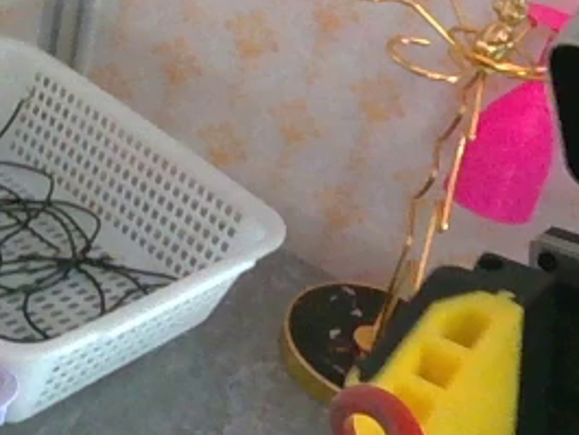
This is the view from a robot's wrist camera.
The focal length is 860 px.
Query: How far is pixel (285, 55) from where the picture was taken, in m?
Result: 0.834 metres
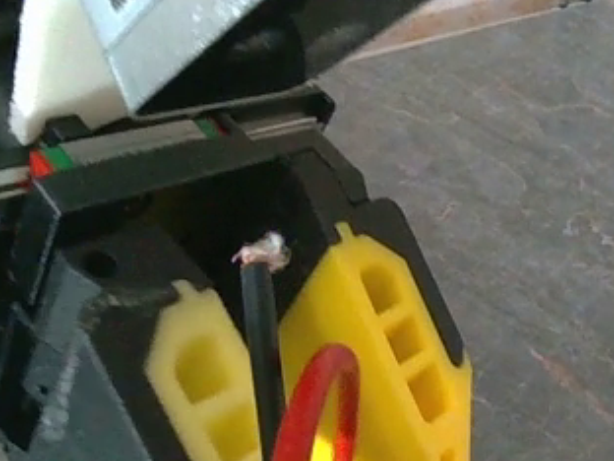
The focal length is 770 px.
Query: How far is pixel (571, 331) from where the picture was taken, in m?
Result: 0.472 metres
